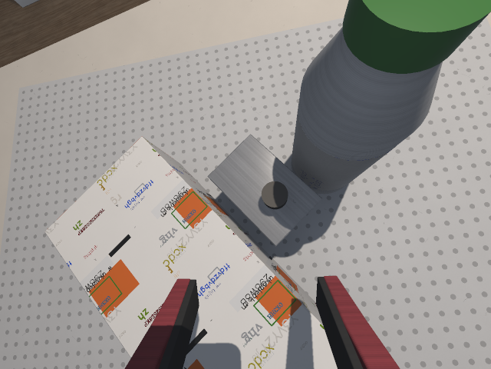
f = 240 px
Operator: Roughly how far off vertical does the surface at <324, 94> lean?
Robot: Around 22 deg
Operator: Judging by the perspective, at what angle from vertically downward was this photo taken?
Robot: Around 15 deg
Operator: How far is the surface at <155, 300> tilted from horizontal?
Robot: Around 0 deg
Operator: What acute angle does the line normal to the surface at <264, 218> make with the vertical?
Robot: Around 0 deg
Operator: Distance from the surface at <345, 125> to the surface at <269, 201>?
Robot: Around 6.1 cm
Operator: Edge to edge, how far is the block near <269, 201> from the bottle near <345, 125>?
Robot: Around 0.6 cm
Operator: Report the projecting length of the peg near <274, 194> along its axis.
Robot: Around 1.1 cm
